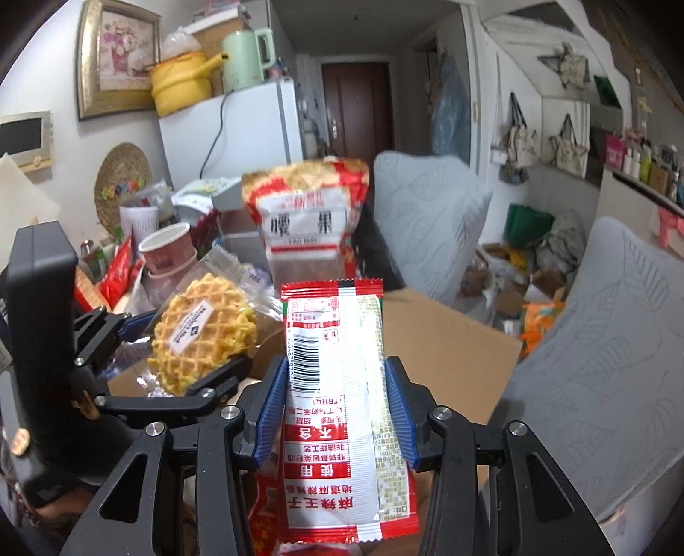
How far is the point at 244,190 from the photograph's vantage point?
1.068 feet

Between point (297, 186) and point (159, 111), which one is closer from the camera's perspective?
point (297, 186)

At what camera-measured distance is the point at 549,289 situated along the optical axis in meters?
1.187

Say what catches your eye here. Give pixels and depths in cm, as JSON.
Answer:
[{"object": "cardboard box", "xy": [449, 342], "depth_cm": 28.2}]

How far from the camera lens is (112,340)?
0.422 ft

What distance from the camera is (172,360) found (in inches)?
5.57

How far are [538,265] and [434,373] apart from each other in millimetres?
1660

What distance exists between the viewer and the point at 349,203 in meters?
0.306

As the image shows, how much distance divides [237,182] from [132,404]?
47.7 cm

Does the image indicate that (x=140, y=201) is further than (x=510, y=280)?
No

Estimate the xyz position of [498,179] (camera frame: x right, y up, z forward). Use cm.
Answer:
(110.3, 76.7, 143.0)

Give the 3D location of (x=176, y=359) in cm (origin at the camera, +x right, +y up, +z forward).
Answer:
(-10.2, -4.3, 14.2)

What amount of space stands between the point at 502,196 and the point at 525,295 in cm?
83.7

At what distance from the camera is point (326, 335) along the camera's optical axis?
12.7 cm

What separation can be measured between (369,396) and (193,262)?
337 millimetres

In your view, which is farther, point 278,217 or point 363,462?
point 278,217

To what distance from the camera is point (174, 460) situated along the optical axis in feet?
0.203

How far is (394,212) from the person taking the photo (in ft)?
2.073
